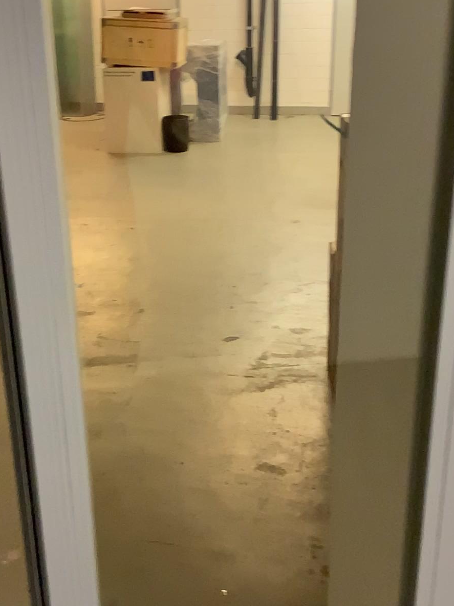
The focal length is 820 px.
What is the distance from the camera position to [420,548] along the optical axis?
3.31 ft

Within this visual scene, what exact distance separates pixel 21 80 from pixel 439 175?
0.44 m

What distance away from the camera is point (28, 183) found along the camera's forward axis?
778 millimetres

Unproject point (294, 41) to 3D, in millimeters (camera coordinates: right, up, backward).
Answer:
(235, 917, -2875)

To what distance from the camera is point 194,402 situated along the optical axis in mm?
3714

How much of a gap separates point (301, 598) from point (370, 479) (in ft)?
3.95

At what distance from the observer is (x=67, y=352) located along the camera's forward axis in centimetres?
86

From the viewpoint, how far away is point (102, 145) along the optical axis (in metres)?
1.80

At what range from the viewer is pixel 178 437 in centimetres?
345

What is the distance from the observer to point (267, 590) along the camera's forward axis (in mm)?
2606

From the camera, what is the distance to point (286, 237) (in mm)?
3172

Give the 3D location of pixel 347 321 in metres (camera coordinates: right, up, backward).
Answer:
(0.23, -0.04, -1.59)

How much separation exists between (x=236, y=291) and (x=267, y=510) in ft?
2.80

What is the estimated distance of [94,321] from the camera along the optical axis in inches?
77.0

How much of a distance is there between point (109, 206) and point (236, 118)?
124cm

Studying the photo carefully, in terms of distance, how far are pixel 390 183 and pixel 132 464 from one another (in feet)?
6.98

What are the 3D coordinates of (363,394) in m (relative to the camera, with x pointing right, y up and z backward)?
(0.25, -0.17, -1.55)
